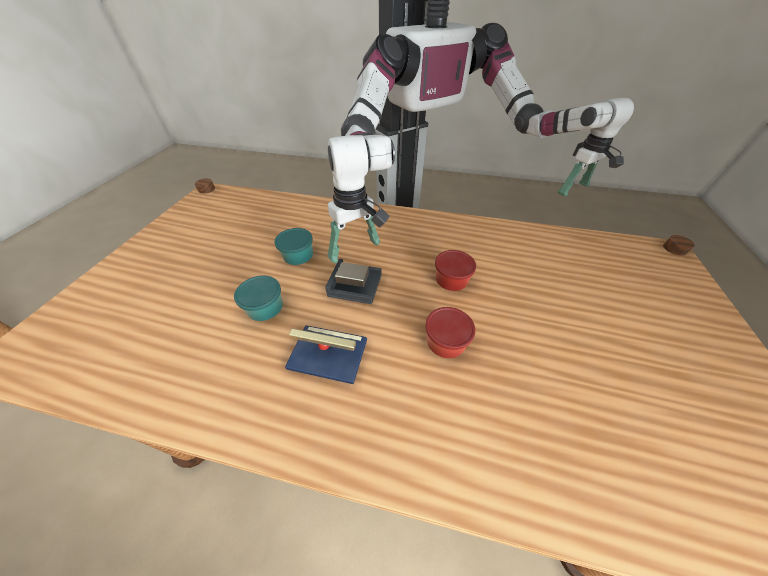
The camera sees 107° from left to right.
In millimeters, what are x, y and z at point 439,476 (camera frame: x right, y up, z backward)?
(93, -314, -478)

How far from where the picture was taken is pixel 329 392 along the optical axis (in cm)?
57.2

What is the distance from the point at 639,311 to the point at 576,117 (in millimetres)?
535

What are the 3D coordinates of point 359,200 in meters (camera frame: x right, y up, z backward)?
(-0.048, 0.172, -0.563)

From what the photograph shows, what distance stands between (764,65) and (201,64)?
4.181 meters

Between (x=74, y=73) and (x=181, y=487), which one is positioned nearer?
(x=181, y=487)

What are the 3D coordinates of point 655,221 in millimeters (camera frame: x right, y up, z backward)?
(2104, 515, -2219)

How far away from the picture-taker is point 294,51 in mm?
2340

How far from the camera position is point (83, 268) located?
187.1cm

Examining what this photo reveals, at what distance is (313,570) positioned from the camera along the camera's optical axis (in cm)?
93.0

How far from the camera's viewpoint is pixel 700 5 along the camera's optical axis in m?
1.719

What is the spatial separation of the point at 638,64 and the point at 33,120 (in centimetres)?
434.2

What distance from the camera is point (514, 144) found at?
97.66 inches

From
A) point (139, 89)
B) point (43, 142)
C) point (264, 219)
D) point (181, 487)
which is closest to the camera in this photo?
point (264, 219)

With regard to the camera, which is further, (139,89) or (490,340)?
(139,89)

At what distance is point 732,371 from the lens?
0.602m

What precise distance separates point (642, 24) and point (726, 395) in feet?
8.095

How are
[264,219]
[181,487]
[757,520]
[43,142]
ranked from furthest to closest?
[43,142] → [181,487] → [264,219] → [757,520]

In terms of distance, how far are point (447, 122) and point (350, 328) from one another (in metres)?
2.438

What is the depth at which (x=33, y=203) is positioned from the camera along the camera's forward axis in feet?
7.175

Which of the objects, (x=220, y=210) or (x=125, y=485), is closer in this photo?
(x=220, y=210)

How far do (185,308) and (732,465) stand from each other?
1.141 m

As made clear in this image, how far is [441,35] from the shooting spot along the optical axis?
0.834m
